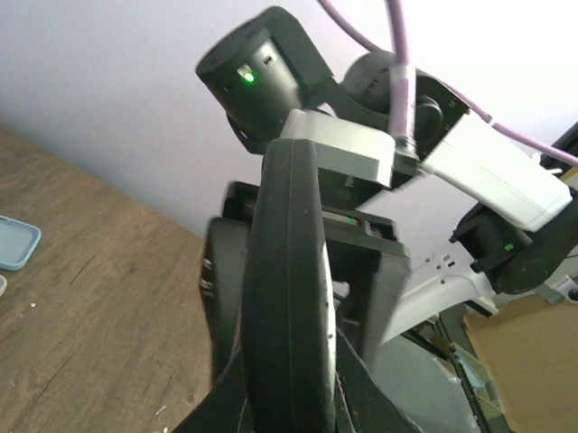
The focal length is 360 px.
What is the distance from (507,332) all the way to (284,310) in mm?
3782

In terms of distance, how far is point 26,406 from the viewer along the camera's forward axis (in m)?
0.35

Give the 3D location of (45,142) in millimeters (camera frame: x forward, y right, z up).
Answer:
(688, -486, 151)

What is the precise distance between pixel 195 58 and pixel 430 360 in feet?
2.73

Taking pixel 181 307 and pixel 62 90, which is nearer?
pixel 181 307

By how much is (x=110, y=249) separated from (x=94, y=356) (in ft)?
0.60

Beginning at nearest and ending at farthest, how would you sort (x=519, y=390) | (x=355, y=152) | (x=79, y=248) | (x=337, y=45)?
(x=355, y=152), (x=79, y=248), (x=337, y=45), (x=519, y=390)

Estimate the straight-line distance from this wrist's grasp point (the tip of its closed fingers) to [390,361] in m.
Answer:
0.74

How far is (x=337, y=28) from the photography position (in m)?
0.57

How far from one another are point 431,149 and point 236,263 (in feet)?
0.60

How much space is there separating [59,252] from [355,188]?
48.8 cm

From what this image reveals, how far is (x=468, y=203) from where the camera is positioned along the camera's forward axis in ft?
2.33

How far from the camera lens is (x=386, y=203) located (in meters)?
0.72

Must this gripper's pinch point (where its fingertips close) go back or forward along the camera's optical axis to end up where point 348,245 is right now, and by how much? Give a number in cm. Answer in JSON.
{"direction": "forward", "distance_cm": 8.9}

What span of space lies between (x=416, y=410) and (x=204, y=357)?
444 mm

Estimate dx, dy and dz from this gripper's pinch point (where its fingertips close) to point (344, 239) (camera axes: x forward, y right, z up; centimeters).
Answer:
(8.9, 2.6, 2.4)

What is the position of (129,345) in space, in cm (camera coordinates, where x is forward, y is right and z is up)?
(45.4, -21.1, -16.2)

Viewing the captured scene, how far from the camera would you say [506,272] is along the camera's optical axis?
374mm

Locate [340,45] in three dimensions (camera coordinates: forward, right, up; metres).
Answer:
(0.579, 0.078, 0.287)

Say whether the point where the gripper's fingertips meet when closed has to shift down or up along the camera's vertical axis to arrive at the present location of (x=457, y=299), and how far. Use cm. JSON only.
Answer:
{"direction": "down", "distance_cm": 5.9}

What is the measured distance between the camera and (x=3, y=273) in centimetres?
42.7

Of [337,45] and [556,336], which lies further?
[556,336]

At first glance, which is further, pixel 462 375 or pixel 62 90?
pixel 462 375

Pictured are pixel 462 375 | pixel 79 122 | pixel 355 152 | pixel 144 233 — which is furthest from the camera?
pixel 462 375

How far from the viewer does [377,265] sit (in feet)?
0.60

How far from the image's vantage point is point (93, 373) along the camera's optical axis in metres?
0.40

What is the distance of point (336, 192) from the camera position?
0.570ft
